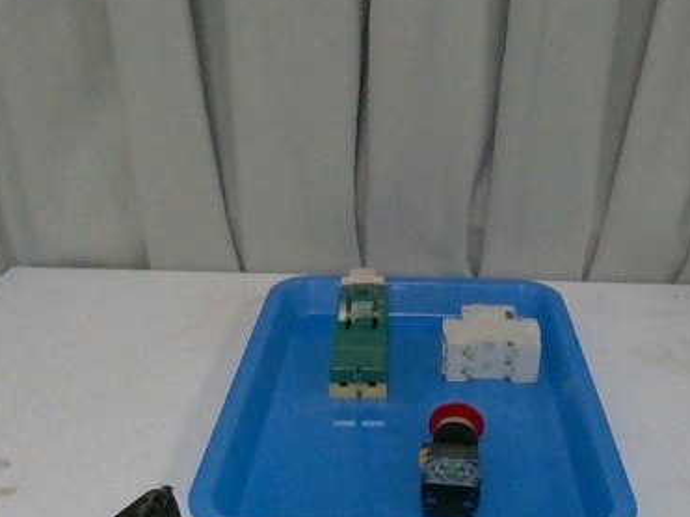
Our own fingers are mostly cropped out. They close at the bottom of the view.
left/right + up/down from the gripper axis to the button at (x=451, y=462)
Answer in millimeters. Right 21 millimeters, down 225 millimeters.
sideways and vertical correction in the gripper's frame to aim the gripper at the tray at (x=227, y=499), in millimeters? Left 115 millimeters, down 240 millimeters.
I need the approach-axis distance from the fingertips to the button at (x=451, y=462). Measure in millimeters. 281 millimeters.
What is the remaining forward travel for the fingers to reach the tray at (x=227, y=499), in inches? 10.4 inches.
